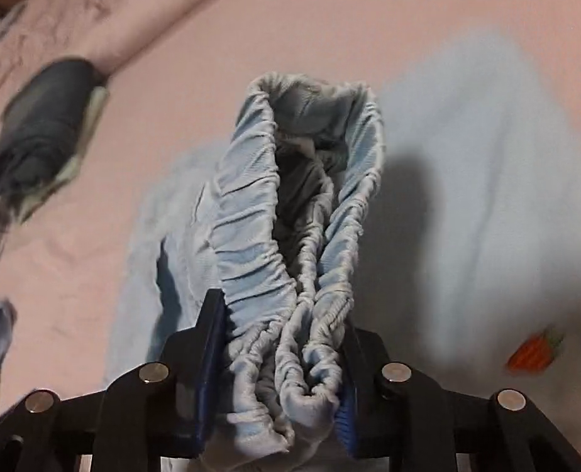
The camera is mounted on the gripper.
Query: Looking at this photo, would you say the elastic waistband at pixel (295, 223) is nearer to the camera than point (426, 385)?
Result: No.
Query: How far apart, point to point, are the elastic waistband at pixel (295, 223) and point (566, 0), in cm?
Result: 22.1 cm.
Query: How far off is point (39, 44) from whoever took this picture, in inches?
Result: 29.9 in.
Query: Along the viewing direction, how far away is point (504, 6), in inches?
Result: 7.4 in.
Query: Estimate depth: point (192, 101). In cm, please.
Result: 37.7 cm.
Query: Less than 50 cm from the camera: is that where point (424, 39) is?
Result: Yes.
